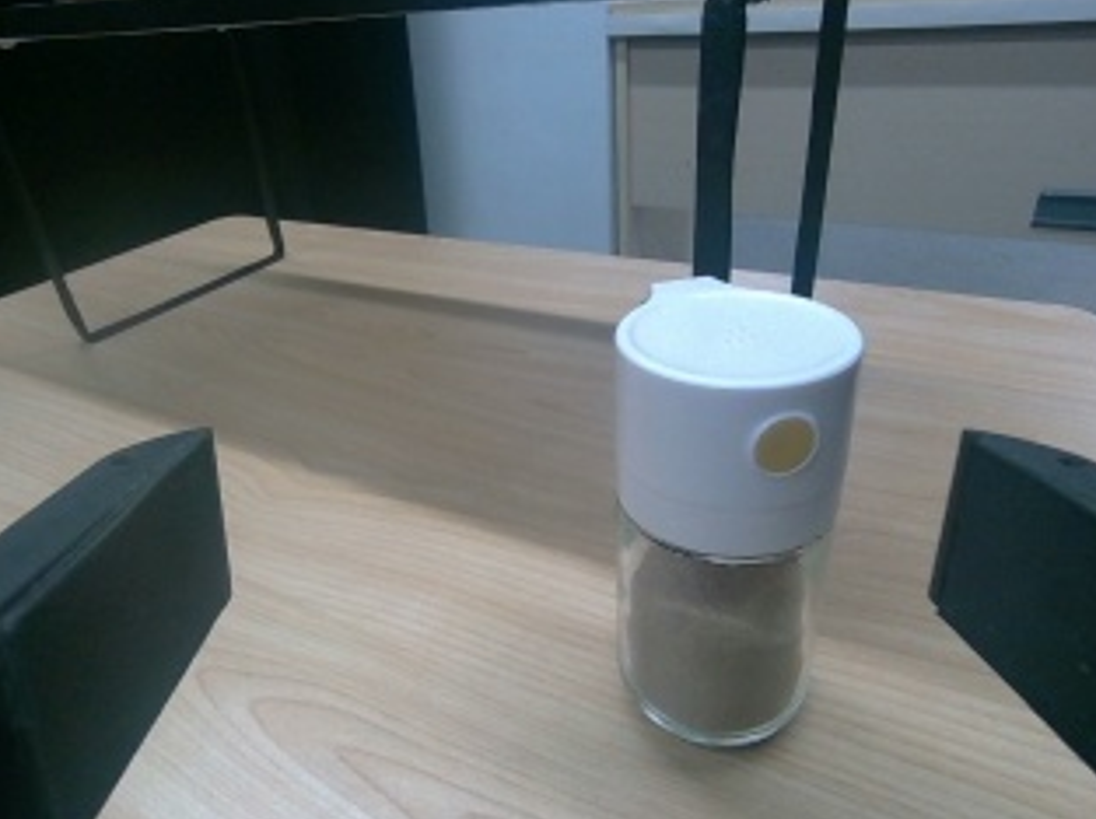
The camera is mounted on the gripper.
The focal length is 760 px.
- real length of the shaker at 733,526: 168 mm
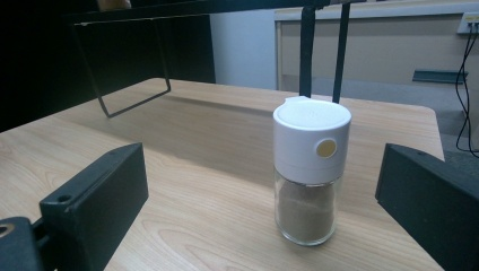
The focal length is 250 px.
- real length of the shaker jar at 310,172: 167 mm
